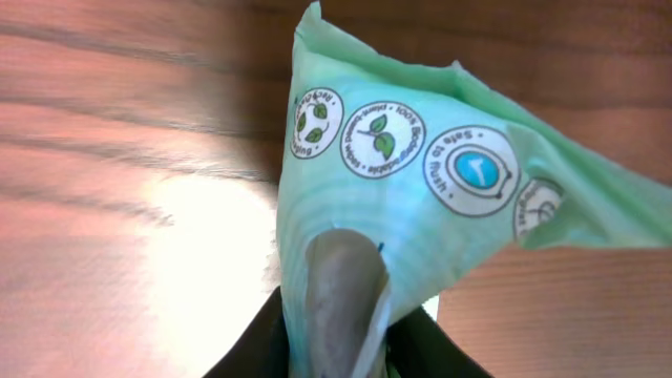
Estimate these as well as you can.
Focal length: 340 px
### need to line the fingers up with the teal packet at (425, 166), which way, left or right?
Right

